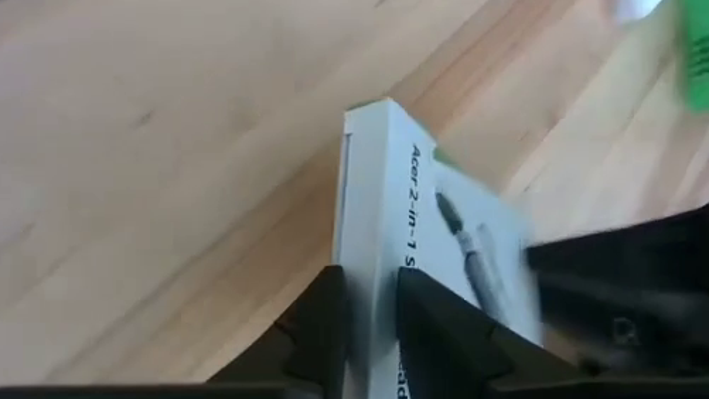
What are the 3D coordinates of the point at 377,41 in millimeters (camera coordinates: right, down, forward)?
(8, -56, 167)

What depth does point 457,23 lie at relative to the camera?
200 millimetres

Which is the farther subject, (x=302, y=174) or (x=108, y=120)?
(x=302, y=174)

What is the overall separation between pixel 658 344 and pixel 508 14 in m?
0.158

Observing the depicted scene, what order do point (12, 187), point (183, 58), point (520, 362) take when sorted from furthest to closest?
point (183, 58)
point (12, 187)
point (520, 362)

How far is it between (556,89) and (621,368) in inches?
6.09

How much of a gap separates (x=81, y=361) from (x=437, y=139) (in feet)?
0.473

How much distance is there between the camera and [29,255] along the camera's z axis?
95 mm

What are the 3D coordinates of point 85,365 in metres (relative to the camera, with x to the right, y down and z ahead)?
(-0.062, 0.039, 0.103)

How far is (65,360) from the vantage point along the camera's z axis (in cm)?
10.0

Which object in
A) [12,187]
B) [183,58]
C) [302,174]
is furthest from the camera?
[302,174]

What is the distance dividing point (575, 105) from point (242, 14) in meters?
0.216

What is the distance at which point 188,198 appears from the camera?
119 millimetres

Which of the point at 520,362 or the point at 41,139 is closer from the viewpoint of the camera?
the point at 520,362

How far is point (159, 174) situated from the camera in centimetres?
11.3

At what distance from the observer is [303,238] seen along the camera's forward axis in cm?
14.5

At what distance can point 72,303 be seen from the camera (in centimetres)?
10.1

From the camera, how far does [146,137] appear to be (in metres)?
0.111

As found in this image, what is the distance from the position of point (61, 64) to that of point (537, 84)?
0.217m

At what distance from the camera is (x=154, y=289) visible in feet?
0.373

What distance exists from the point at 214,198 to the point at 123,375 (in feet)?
0.162

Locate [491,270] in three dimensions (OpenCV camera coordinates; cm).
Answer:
(4.4, 2.3, 15.0)
